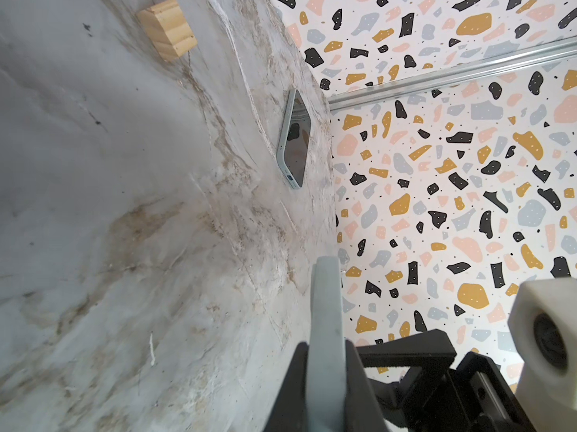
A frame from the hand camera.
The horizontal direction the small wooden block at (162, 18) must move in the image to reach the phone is right.
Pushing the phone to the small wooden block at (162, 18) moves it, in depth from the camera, closer
